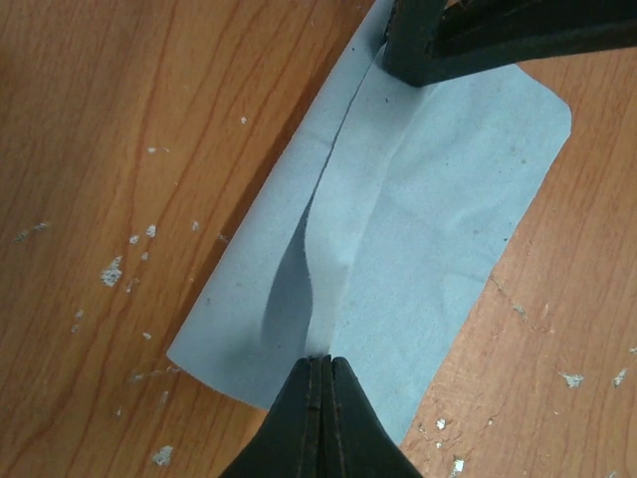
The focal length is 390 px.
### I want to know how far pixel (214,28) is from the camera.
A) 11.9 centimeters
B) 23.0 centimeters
A) 11.9 centimeters

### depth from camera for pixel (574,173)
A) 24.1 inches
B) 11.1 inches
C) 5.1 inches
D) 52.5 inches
C) 5.1 inches

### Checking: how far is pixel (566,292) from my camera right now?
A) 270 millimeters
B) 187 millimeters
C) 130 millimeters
C) 130 millimeters

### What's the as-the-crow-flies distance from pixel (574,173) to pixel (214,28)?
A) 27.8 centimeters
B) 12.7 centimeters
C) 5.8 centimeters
B) 12.7 centimeters

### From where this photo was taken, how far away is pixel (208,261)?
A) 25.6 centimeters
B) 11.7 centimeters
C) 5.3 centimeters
B) 11.7 centimeters

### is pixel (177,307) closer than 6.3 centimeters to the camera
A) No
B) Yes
A) No

